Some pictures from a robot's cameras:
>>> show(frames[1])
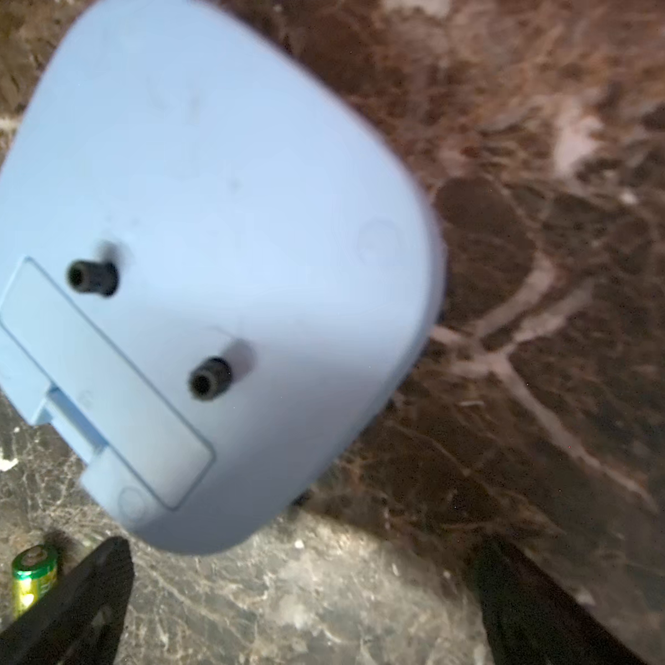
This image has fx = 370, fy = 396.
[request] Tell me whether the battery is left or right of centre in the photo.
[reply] Left.
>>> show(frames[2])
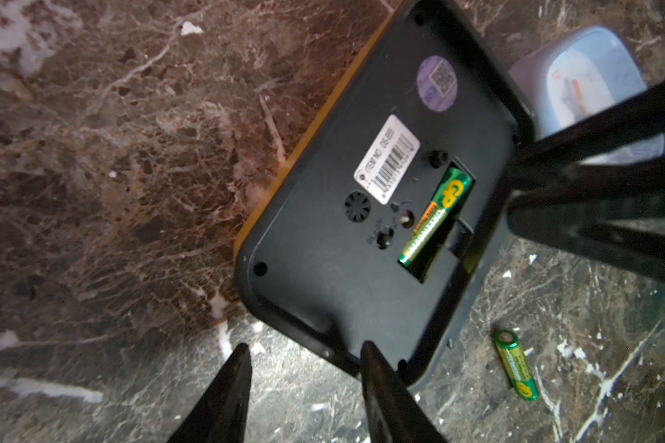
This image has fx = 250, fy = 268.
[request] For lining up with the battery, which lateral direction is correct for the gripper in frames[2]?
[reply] Right.
